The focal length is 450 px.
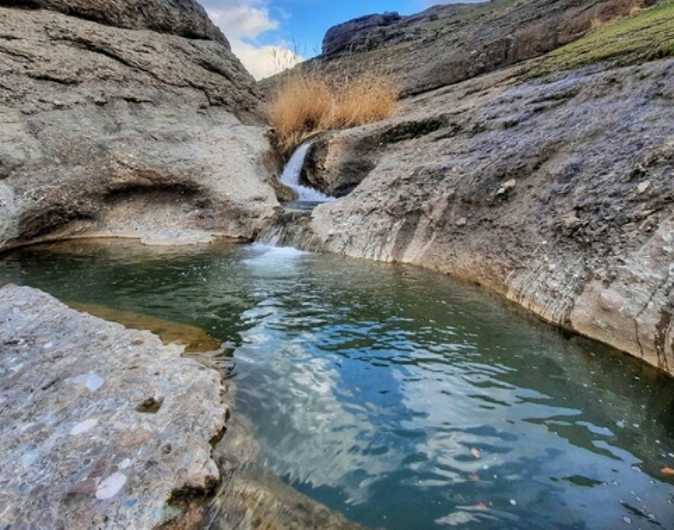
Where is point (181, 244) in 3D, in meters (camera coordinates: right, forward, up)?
(-2.60, 7.67, 0.37)

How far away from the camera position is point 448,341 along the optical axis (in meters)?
3.72

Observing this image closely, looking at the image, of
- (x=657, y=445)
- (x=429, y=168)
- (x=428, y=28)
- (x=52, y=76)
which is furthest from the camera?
(x=428, y=28)

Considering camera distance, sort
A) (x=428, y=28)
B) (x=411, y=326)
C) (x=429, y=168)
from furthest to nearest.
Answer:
(x=428, y=28), (x=429, y=168), (x=411, y=326)

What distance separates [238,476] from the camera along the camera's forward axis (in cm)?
215

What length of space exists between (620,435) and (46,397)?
3.01 meters

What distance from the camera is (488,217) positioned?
5.55 metres

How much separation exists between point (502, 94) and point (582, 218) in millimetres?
4426

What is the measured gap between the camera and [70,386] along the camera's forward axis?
2.42 m

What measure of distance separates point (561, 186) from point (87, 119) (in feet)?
26.2

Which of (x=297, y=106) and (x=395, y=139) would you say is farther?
(x=297, y=106)

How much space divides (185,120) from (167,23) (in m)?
3.44

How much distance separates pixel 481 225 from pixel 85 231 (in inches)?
259

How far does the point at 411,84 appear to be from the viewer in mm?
14003

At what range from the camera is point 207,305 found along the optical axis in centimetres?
458

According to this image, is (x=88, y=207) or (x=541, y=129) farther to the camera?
(x=88, y=207)

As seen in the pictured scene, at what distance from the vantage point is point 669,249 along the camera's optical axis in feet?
11.2

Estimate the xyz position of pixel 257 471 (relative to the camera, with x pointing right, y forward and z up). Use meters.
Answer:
(-0.37, 2.21, -0.97)

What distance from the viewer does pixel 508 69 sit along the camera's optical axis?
36.4ft

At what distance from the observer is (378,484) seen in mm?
2152

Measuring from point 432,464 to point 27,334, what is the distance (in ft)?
8.51

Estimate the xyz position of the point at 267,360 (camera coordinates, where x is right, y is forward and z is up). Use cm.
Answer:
(-50, 338, -69)

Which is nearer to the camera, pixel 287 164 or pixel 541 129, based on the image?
pixel 541 129
